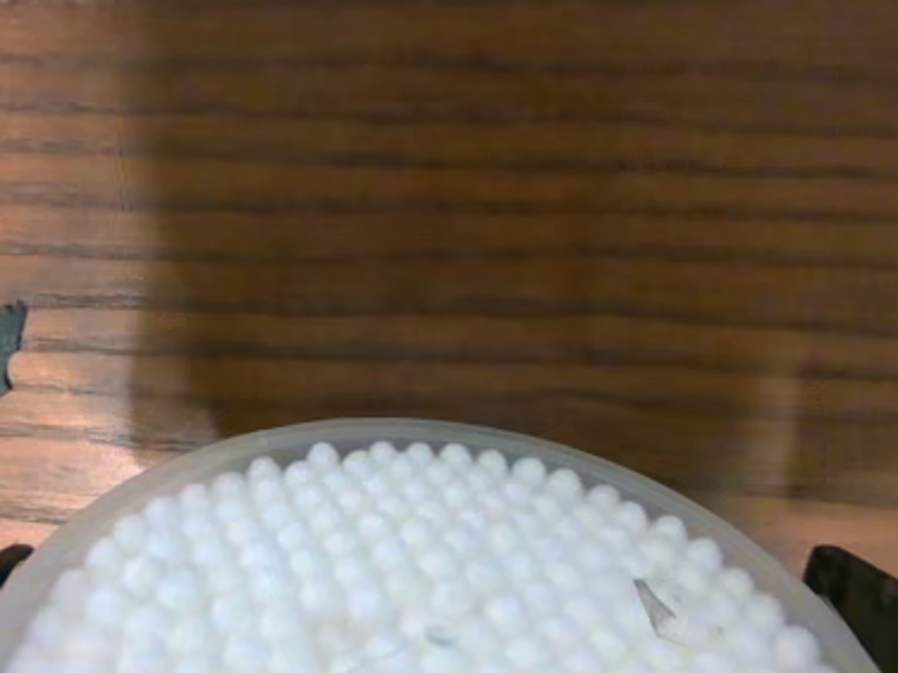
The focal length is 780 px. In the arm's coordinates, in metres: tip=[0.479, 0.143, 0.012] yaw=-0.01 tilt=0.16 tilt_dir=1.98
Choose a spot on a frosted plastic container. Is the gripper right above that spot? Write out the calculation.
Frosted plastic container: pixel (285, 445)
Spot straight below the gripper: (421, 536)
Error right in the picture ≈ -0.017 m
Error up in the picture ≈ 0.019 m
Picture right, in the arm's axes = (cos(yaw), sin(yaw)) = (cos(-0.01), sin(-0.01)) = (1.000, -0.010)
Picture up, in the arm's axes = (-sin(yaw), cos(yaw)) = (0.010, 1.000)
Move = error right × picture right + error up × picture up = -0.017 × (1.000, -0.010) + 0.019 × (0.010, 1.000) = (-0.017, 0.019) m
New position = tip + move = (0.479, 0.143) + (-0.017, 0.019) = (0.462, 0.162) m
Length of the move = √((-0.017)² + 0.019²) = 0.025 m
Lined up (within 0.02 m)? 0.025 ≥ 0.02, so no
